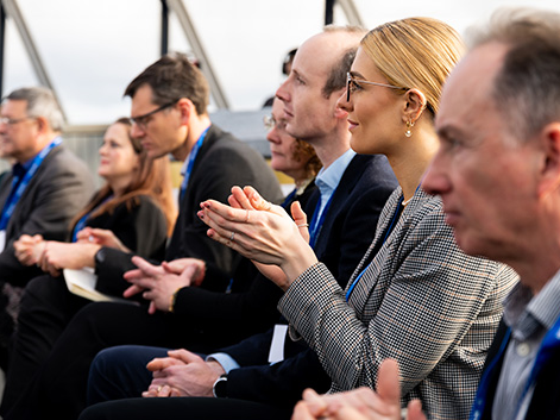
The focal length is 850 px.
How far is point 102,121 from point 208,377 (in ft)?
22.1

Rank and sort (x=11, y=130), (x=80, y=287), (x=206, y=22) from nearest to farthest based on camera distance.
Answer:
(x=80, y=287)
(x=11, y=130)
(x=206, y=22)

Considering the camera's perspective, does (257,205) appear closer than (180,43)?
Yes

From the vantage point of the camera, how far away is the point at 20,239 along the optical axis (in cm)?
399

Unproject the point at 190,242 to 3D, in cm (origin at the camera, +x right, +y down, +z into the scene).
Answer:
(-33, 12, 320)

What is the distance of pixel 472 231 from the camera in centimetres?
115

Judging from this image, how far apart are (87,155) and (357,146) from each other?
7.14 metres

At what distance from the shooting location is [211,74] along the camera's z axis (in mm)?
8158

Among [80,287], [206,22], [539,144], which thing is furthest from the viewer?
[206,22]

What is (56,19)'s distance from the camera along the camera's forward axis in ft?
30.0

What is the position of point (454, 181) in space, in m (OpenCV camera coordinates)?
(0.23, -0.04, 1.13)

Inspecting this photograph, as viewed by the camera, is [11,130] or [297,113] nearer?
[297,113]

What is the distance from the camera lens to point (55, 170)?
14.7 ft

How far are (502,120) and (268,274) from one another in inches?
40.6

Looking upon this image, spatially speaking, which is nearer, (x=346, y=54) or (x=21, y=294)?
(x=346, y=54)

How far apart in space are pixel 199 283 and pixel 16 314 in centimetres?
130

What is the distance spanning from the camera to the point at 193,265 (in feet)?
9.97

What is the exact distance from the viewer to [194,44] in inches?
328

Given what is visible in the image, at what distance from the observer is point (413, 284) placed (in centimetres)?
165

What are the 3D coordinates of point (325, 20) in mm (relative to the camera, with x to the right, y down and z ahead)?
(364, -1525, 6886)

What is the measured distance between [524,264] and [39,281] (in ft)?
9.64

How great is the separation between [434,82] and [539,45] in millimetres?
887

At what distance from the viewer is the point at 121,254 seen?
11.4ft
